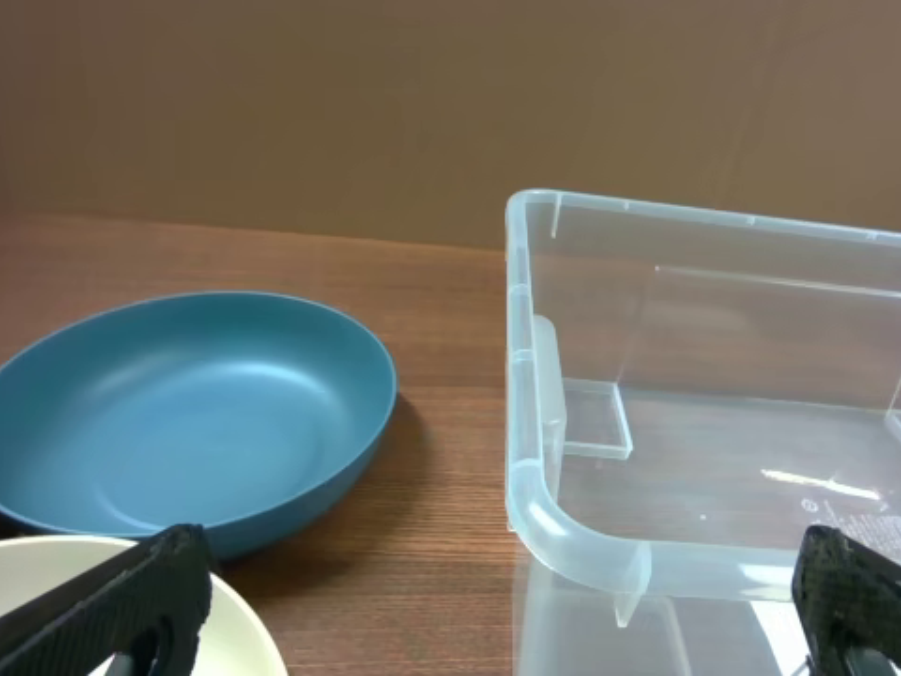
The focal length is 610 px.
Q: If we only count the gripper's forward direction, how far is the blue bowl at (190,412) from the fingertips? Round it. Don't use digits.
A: nine inches
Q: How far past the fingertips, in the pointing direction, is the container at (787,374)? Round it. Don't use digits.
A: twelve inches
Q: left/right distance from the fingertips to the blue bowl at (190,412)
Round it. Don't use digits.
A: left by seven inches
